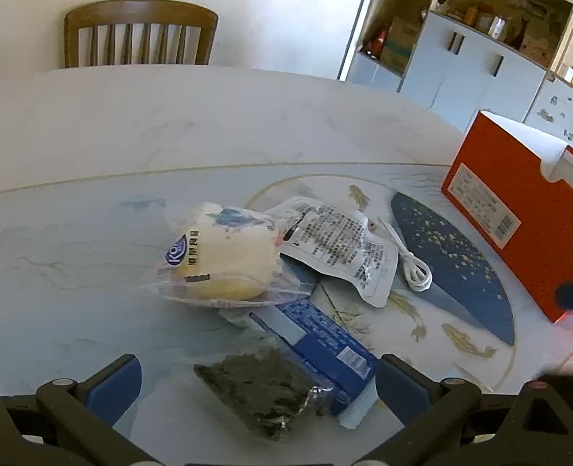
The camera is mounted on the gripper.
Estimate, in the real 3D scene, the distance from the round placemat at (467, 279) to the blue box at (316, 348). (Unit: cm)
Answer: Around 18.6 centimeters.
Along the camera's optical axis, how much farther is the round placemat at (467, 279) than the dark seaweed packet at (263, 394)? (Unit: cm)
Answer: Around 15.8 centimeters.
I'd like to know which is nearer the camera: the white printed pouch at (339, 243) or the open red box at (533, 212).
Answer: The white printed pouch.
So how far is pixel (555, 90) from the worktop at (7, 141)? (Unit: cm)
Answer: Around 230.4 centimeters.
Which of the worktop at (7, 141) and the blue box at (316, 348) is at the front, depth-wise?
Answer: The blue box.
